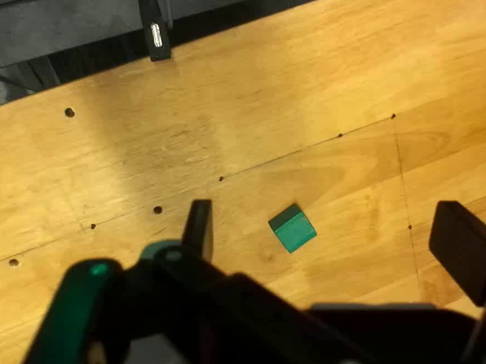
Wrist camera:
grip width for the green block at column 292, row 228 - 4.0 centimetres
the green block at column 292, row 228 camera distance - 46.6 centimetres
